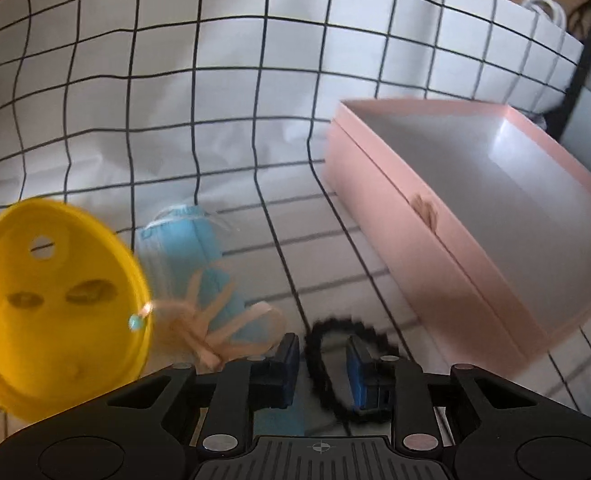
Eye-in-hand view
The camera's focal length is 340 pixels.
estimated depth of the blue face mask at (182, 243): 8.1 inches
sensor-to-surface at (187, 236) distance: 8.3 inches
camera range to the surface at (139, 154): 8.5 inches
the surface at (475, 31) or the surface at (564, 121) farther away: the surface at (564, 121)
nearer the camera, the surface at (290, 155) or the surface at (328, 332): the surface at (328, 332)
